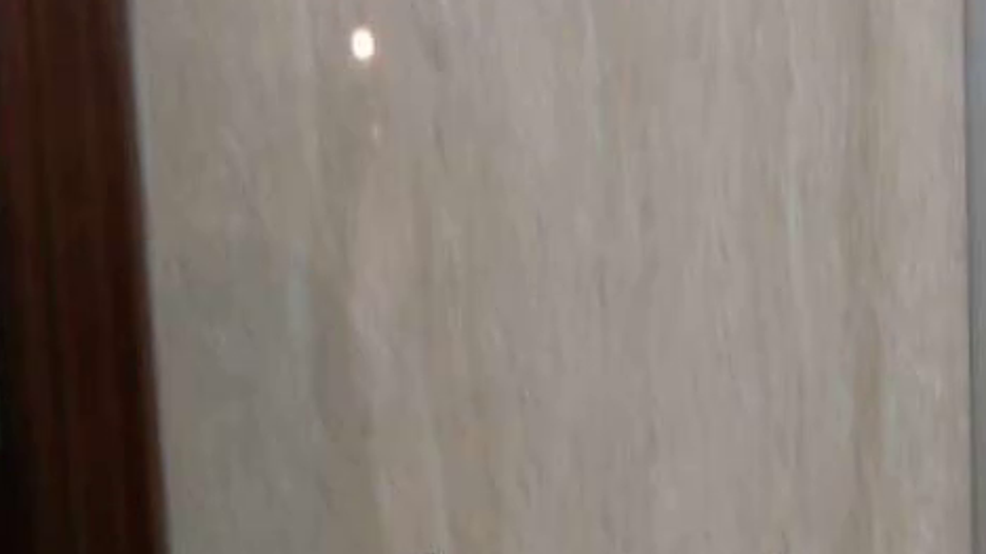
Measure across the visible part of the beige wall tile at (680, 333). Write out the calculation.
Physical size ≈ 47.2 cm
Edge pixels: (156, 342), (965, 329)
Size in the image = √((965 - 156)² + (342 - 329)²) = 809 px
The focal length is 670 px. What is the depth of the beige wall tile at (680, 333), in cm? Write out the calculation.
Depth = focal length · physical size / size in the image = 670 · 47.2 / 809 = 39.1 cm
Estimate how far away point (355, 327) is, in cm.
35.0
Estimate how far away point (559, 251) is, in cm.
37.2
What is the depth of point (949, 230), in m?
0.428
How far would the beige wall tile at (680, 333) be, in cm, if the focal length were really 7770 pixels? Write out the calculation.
Depth = focal length · physical size / size in the image = 7770 · 47.2 / 809 = 453.3 cm
